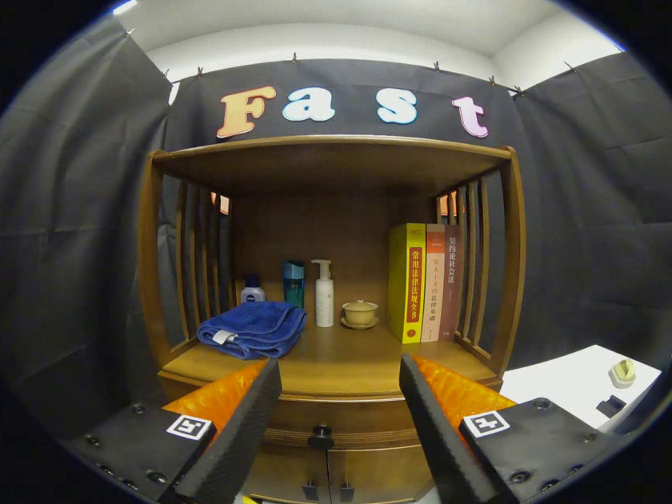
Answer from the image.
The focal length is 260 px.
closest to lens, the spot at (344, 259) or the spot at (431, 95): spot at (344, 259)
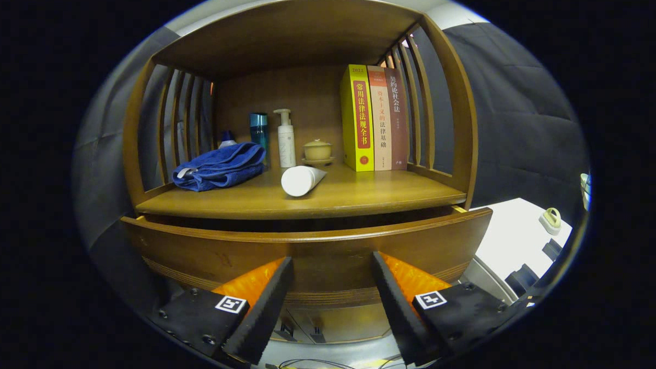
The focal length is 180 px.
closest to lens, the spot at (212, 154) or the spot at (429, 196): spot at (429, 196)
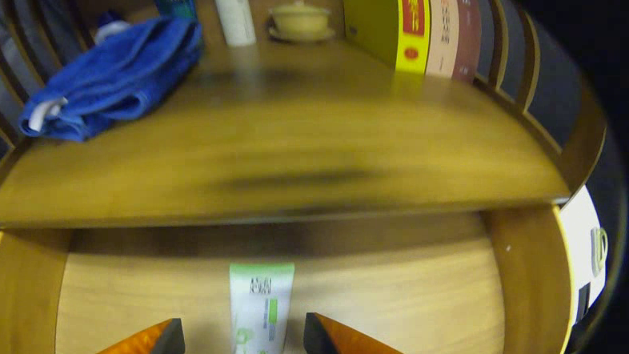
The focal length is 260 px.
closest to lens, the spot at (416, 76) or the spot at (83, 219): spot at (83, 219)
